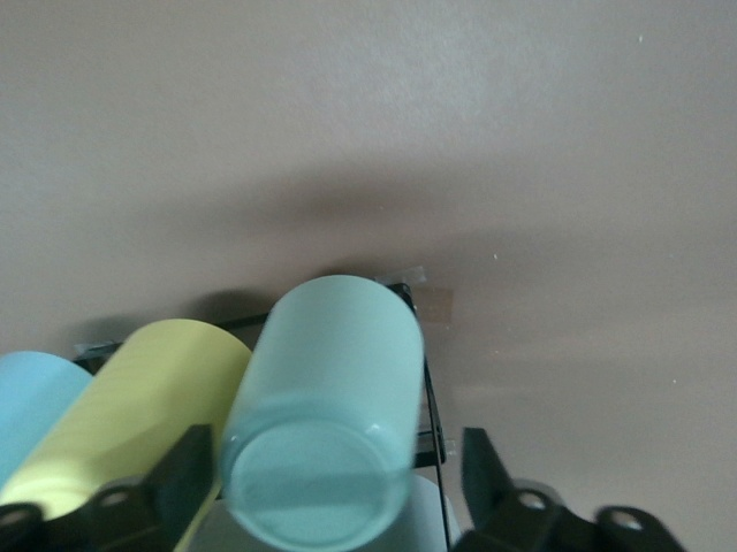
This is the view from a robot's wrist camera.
Give a pixel on a mint green cup, and its distance along the optical axis in inches.

(x=328, y=407), 5.1 in

By what amount is the spot at (x=113, y=119) deeper than the spot at (x=341, y=396)?

4.6 in.

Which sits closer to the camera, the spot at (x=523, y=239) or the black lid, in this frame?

No black lid in view.

